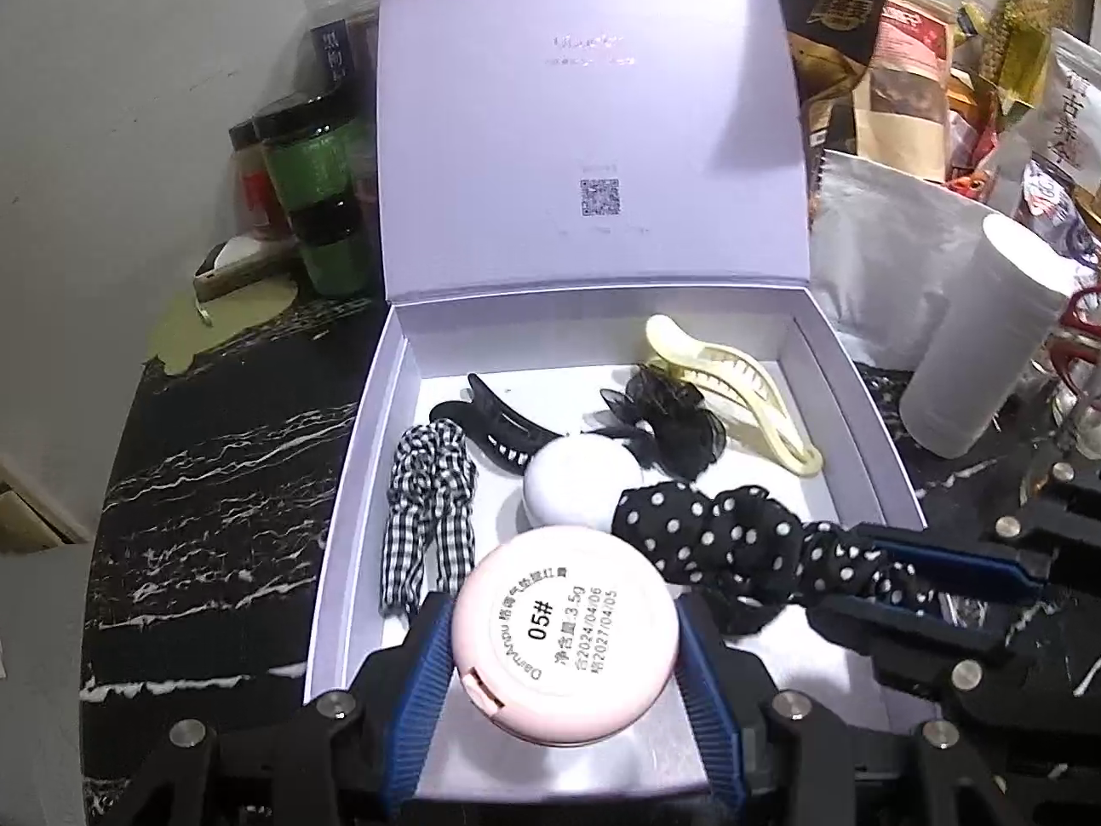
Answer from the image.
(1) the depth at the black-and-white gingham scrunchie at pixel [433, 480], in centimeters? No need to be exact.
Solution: 22 centimeters
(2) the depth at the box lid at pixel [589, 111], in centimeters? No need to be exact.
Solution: 22 centimeters
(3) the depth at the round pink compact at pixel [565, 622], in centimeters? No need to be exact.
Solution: 10 centimeters
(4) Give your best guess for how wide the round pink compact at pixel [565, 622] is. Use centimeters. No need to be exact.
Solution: 5 centimeters
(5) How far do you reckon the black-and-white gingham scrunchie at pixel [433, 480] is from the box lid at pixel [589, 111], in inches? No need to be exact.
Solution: 8 inches
